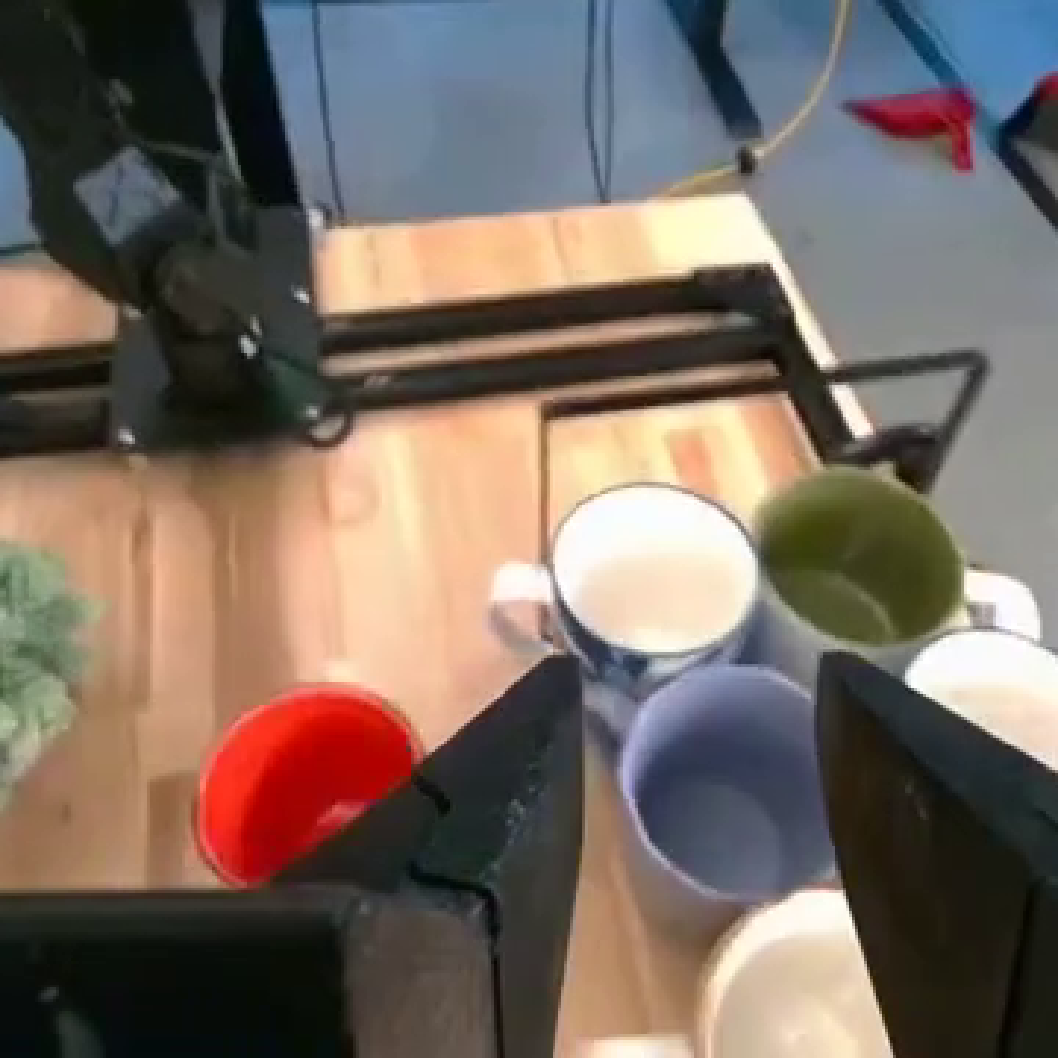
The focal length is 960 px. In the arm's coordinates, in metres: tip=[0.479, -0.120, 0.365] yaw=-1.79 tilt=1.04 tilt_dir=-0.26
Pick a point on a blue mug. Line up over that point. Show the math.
Blue mug: pixel (727, 771)
Going straight down, the gripper lands: below the picture
Offset right in the picture ≈ 0.055 m
Offset up in the picture ≈ 0.114 m
Picture right, in the arm's axes = (cos(yaw), sin(yaw)) = (cos(-1.79), sin(-1.79)) = (-0.217, -0.976)
Picture up, in the arm's axes = (-sin(yaw), cos(yaw)) = (0.976, -0.217)
Move = offset right · picture right + offset up · picture up = 0.055 · (-0.217, -0.976) + 0.114 · (0.976, -0.217) = (0.099, -0.078) m
Goal = tip + move = (0.479, -0.120) + (0.099, -0.078) = (0.578, -0.198) m
Length of the move = √(0.099² + (-0.078)²) = 0.126 m
Lined up to begin with (within 0.02 m)? 0.126 ≥ 0.02, so no
